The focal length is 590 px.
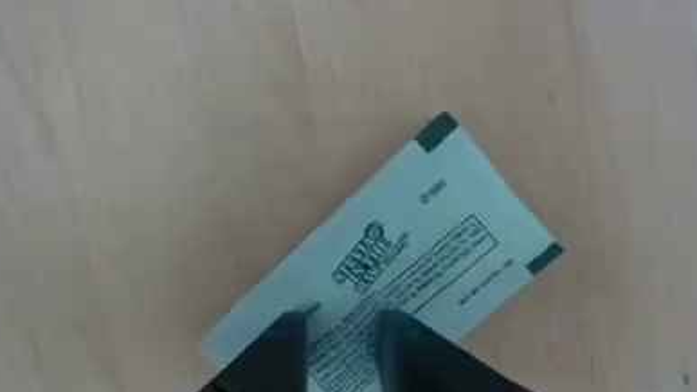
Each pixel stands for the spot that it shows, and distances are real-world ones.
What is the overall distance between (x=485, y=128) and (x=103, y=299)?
2.77 inches

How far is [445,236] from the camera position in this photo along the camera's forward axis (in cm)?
9.8

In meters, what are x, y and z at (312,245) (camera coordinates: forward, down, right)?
(0.097, 0.008, -0.006)

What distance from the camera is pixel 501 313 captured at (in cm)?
10.0

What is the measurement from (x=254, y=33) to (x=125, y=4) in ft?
0.069

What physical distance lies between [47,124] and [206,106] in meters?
0.027

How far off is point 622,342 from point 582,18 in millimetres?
54

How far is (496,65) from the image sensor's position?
0.096m

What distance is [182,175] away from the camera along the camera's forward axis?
0.095 metres

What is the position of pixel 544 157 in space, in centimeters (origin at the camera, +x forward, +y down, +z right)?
(9.8, -0.6, 3.1)

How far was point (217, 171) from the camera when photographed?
3.76 inches

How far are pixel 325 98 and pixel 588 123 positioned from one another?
4.2cm

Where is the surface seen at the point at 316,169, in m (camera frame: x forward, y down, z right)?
(0.096, -0.004, -0.006)

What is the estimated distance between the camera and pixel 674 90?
0.097m

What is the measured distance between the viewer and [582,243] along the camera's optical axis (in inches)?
3.92

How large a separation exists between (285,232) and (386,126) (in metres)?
0.024

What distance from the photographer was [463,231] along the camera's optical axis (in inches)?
3.84

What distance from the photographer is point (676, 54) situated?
9.7cm
